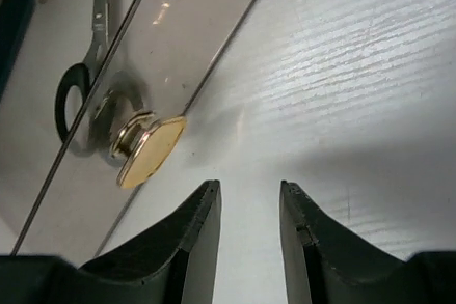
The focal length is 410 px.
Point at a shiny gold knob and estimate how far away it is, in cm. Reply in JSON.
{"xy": [146, 140], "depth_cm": 16.0}
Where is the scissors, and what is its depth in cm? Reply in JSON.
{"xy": [80, 76], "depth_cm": 22.7}
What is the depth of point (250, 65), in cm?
18.9
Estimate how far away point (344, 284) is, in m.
0.042
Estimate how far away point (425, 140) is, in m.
0.161
